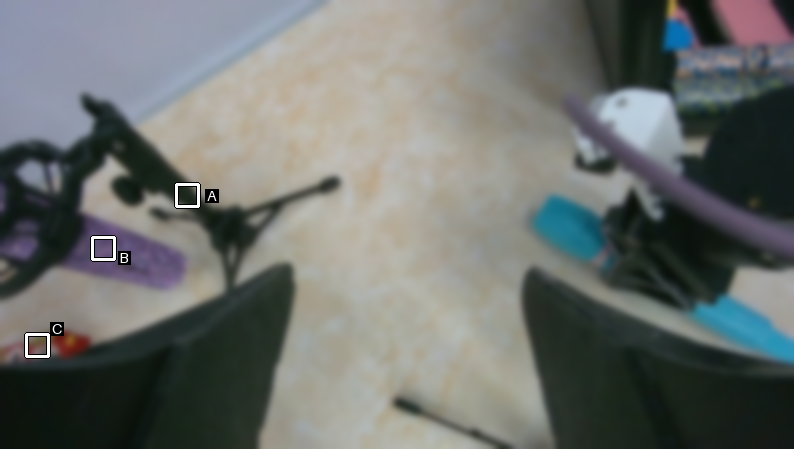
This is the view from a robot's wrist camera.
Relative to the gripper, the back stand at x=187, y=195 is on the left.
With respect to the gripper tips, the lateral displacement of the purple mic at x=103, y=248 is 20.5 cm left.
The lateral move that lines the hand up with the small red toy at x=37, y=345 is 32.6 cm left.
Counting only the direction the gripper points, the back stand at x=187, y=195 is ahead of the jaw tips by 12.4 cm.
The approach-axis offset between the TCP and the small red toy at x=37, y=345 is 6.6 cm.
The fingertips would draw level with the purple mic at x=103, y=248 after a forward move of 8.2 cm.
